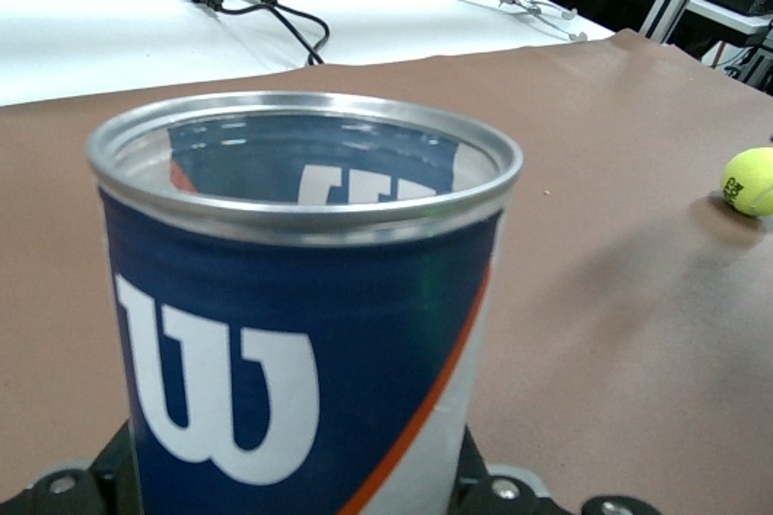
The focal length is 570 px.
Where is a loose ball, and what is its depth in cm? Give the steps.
Location: (760, 181)
Edges: (759, 148), (759, 216)
Size in pixels = 216 - 148 = 68 px
True size ≈ 6.6 cm
Depth = focal length · true size / size in pixels = 570 · 6.6 / 68 = 55.3 cm
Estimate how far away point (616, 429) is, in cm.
32.3
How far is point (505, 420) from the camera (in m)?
0.314
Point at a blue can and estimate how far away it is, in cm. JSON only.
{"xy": [302, 346], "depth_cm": 8.6}
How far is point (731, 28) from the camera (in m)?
1.330
